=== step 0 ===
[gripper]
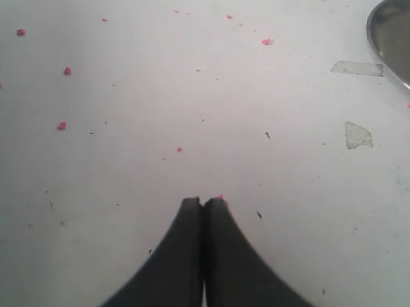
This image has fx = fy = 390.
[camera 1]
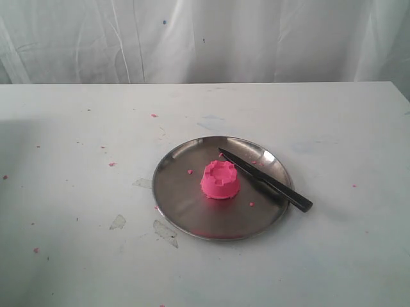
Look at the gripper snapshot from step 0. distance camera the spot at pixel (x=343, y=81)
0.363 m
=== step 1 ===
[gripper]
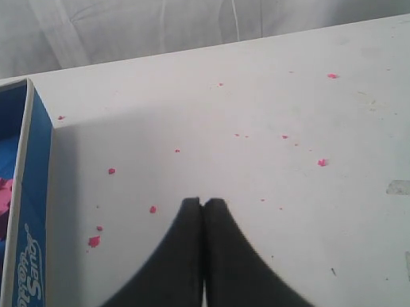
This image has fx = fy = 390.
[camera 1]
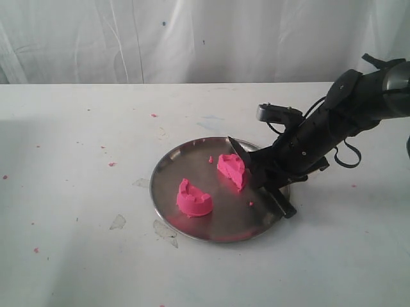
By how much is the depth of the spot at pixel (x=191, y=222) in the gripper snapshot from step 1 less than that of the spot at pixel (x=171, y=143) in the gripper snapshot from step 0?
0.206 m
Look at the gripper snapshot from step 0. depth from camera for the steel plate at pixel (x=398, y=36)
0.410 m
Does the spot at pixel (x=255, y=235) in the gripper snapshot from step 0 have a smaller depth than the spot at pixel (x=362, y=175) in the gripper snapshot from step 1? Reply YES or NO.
YES
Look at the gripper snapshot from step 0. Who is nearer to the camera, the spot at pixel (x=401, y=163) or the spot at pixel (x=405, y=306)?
the spot at pixel (x=405, y=306)
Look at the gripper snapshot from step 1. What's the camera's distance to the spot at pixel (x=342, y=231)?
0.392 m
